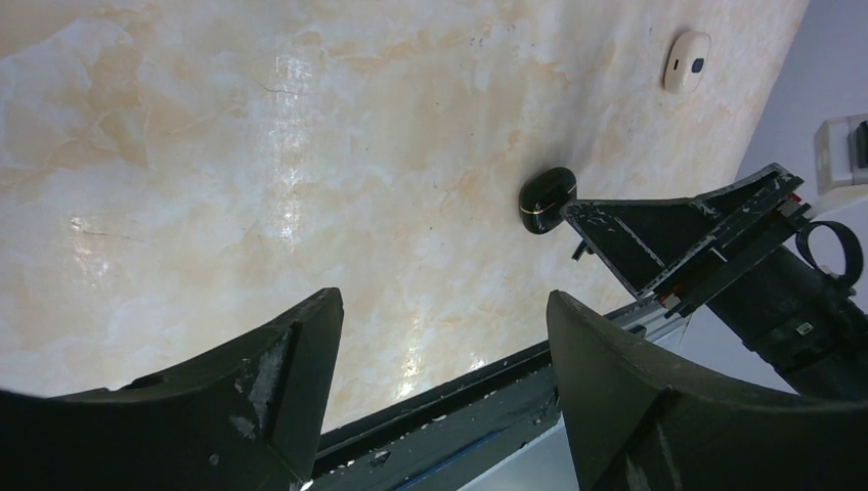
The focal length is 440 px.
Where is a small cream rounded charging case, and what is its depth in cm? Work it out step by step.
Pixel: (688, 55)
Opposite edges: (668, 57), (704, 66)
Apparent span = sqrt((704 - 668)^2 + (66 - 57)^2) = 37 px
Physical span: about 3.5 cm
Depth = focal length * physical span / apparent span = 440 * 3.5 / 37 = 41.6 cm
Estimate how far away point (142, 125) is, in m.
0.171
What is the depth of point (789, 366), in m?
0.251
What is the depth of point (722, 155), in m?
0.588
